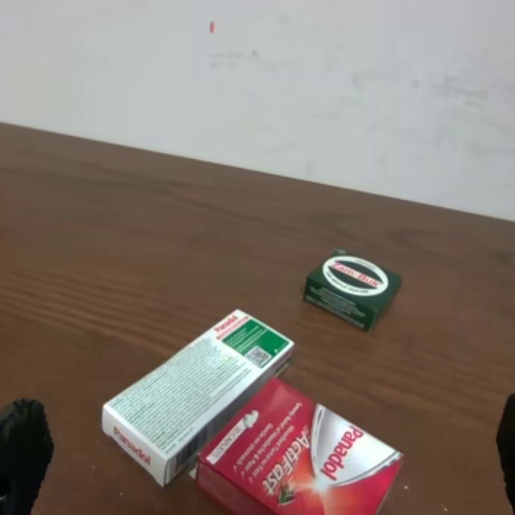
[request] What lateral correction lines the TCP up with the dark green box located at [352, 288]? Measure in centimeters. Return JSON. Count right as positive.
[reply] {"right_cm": 7.2}
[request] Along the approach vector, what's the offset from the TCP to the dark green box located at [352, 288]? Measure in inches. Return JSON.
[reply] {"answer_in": 10.3}
